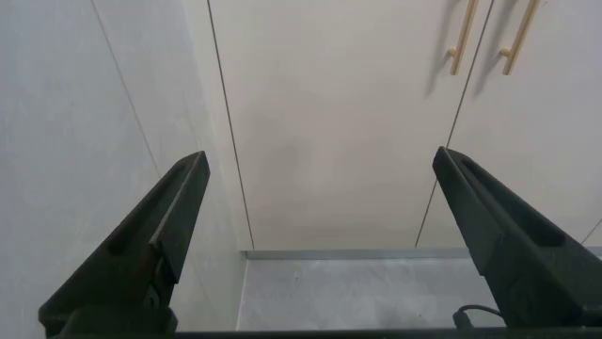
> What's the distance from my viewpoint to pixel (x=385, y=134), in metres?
0.539m
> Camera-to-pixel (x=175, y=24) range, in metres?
0.352m
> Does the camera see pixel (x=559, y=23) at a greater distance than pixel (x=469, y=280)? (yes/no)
No
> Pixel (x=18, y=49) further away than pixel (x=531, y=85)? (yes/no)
No
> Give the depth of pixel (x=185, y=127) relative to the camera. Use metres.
0.383m
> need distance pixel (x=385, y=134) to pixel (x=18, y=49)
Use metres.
0.483m
